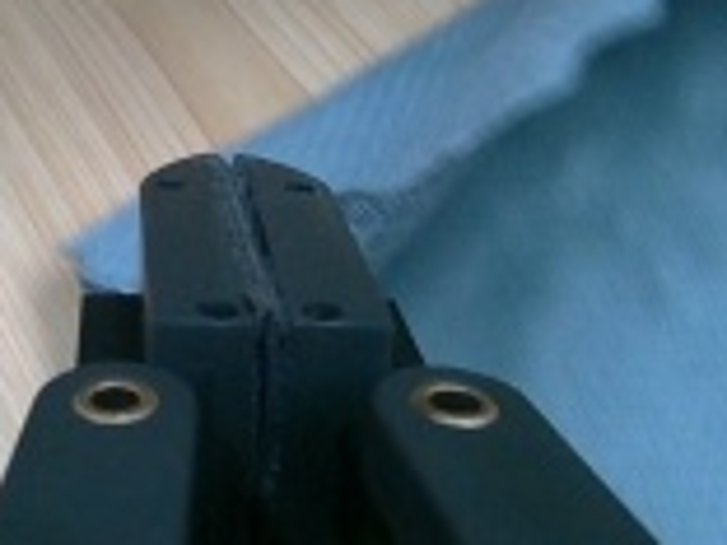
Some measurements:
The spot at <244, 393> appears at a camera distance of 8.1 centimeters.
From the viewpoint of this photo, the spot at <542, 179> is 18.2 centimeters away.
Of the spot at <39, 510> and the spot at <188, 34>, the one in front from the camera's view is the spot at <39, 510>.
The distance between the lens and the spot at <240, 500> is 8.3 centimeters.
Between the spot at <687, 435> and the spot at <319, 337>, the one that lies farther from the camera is the spot at <687, 435>.
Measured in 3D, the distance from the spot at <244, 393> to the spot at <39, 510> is 2.4 centimeters.
